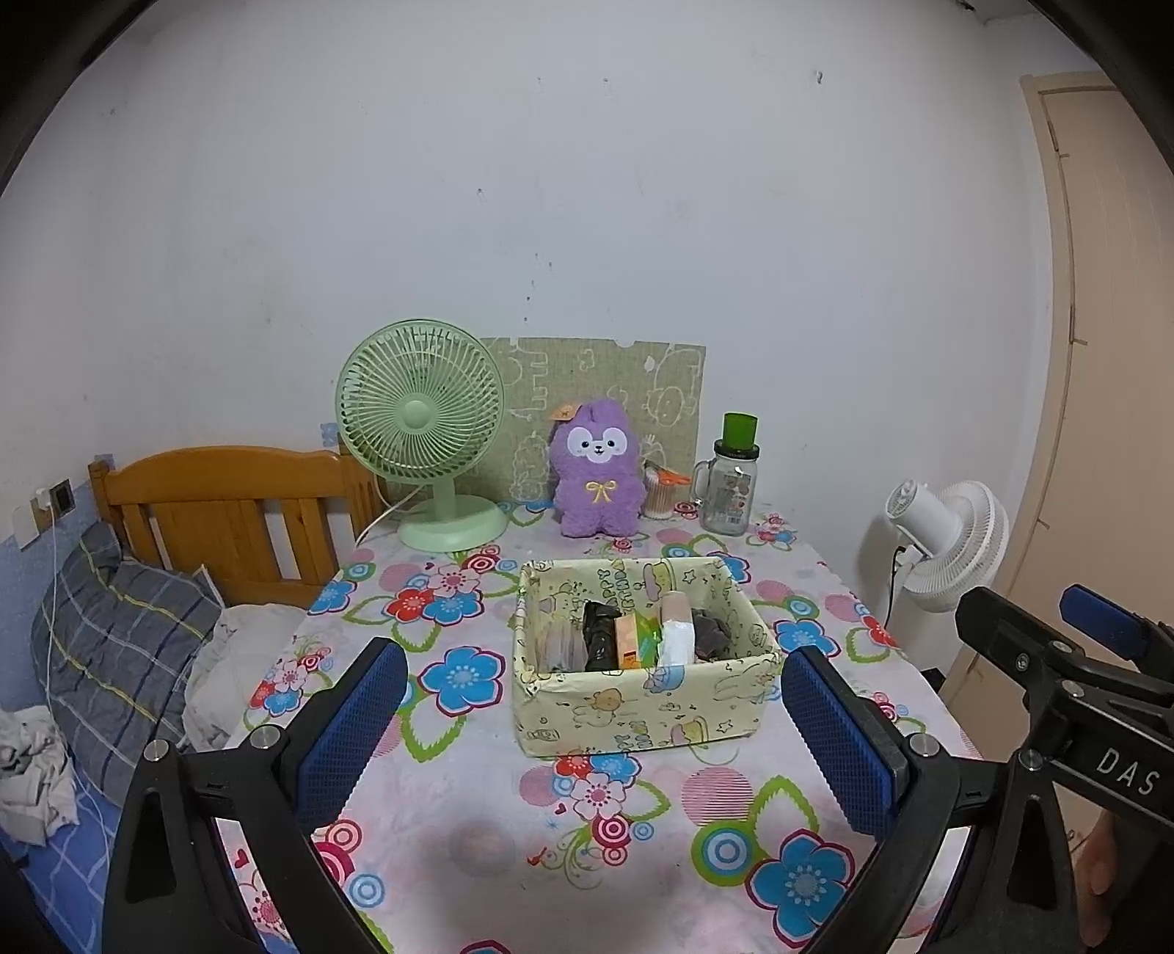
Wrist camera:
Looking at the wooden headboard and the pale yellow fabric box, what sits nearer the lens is the pale yellow fabric box.
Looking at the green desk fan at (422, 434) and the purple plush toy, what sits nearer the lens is the green desk fan.
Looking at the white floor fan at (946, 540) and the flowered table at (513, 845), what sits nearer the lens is the flowered table.
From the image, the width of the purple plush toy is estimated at 12.8 cm.
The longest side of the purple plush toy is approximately 21.4 cm.
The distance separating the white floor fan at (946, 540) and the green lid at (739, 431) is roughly 50.7 cm.
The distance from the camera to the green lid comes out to 63.9 cm.
